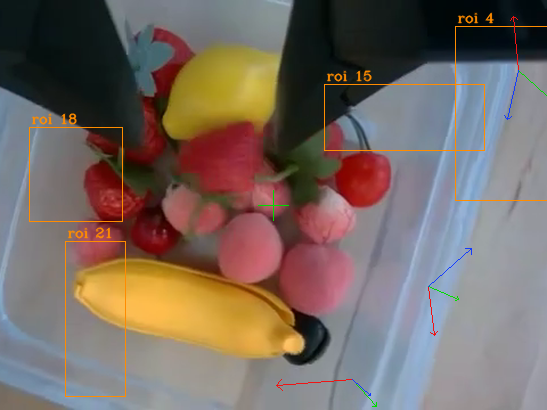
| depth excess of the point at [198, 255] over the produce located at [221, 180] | 4.2 cm |
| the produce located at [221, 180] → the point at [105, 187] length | 5.8 cm |
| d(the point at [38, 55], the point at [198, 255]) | 13.6 cm |
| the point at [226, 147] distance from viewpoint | 13.9 cm |
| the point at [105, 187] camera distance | 15.9 cm |
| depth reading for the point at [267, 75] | 14.0 cm |
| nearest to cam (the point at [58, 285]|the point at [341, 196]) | the point at [341, 196] |
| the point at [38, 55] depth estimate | 5.7 cm |
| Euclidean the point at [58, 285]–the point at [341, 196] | 15.5 cm |
